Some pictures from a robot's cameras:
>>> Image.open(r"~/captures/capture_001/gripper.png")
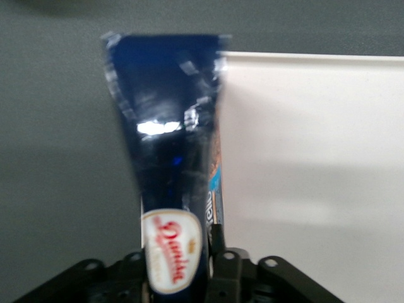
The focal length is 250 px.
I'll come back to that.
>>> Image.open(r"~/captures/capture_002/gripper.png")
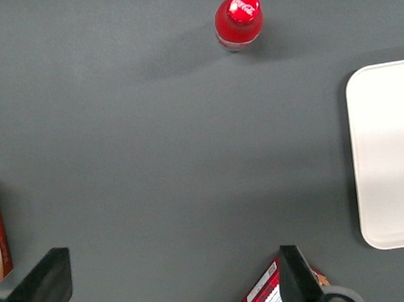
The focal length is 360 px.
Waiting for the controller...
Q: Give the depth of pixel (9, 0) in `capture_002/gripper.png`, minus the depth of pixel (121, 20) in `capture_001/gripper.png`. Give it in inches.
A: 11.3 inches
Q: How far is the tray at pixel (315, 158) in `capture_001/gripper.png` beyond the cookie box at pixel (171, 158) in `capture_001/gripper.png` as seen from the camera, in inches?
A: 4.9 inches
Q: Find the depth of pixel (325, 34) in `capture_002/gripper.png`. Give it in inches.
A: 19.1 inches
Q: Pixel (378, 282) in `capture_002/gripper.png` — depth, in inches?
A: 21.8 inches
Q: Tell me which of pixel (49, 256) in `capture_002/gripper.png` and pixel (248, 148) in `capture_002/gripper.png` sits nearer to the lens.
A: pixel (49, 256) in `capture_002/gripper.png`
